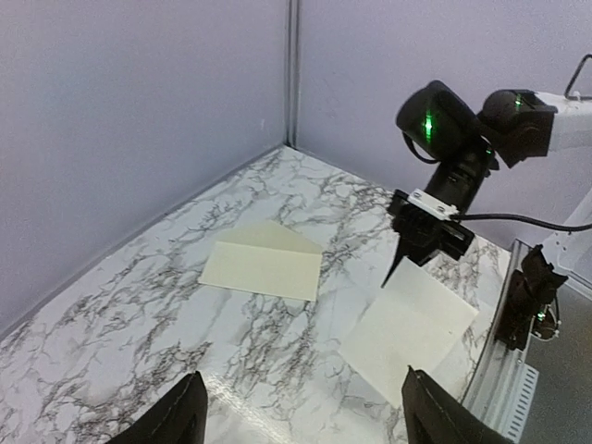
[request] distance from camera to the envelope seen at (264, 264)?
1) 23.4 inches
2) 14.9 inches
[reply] 1) 23.4 inches
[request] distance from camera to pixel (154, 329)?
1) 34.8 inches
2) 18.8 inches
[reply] 2) 18.8 inches
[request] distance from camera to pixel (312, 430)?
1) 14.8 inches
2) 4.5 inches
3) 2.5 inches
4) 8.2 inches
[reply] 1) 14.8 inches
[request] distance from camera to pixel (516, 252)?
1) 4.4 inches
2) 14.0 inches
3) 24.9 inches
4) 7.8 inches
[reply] 3) 24.9 inches
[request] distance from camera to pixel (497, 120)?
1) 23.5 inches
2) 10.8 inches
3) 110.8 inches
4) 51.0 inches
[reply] 2) 10.8 inches
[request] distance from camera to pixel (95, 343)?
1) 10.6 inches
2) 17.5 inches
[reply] 2) 17.5 inches
